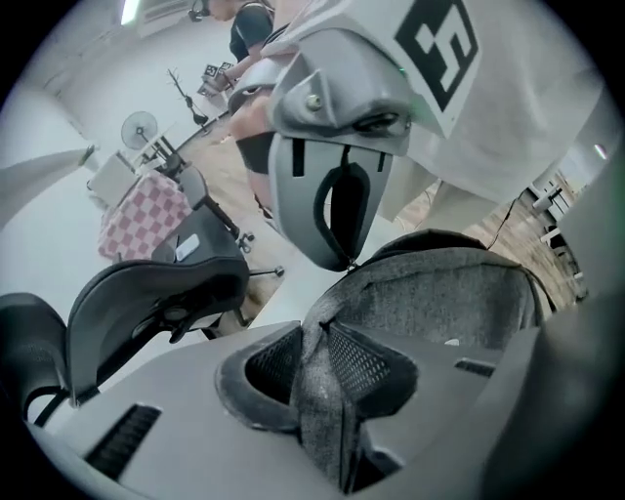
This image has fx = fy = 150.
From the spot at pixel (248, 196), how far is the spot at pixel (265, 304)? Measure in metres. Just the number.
0.975
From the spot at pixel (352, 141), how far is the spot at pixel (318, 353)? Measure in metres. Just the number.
0.142
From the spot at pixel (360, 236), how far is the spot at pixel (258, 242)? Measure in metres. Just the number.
1.047
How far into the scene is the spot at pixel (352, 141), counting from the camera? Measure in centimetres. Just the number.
6.3
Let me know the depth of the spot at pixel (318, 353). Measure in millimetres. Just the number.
102
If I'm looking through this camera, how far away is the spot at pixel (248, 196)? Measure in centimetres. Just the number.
126.7
